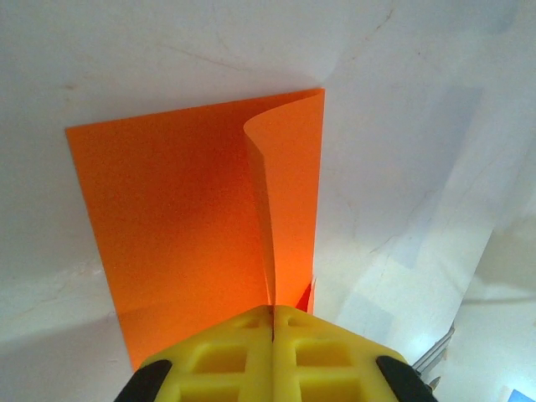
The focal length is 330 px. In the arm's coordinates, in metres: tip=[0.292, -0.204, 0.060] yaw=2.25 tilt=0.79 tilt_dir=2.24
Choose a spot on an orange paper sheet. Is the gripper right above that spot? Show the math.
Orange paper sheet: pixel (199, 194)
Going straight down, the gripper lands at: (191, 260)
Offset right in the image ~ 0.007 m
Offset up in the image ~ 0.024 m
Image right, in the arm's axes = (cos(yaw), sin(yaw)) = (cos(2.25), sin(2.25)) = (-0.628, 0.778)
Image up, in the arm's axes = (-sin(yaw), cos(yaw)) = (-0.778, -0.628)
Move = offset right * image right + offset up * image up = 0.007 * (-0.628, 0.778) + 0.024 * (-0.778, -0.628) = (-0.023, -0.010) m
Goal = tip + move = (0.292, -0.204) + (-0.023, -0.010) = (0.269, -0.214) m
Length of the move = sqrt((-0.023)**2 + (-0.010)**2) = 0.025 m
Lined up (within 0.02 m)? 0.025 >= 0.02, so no
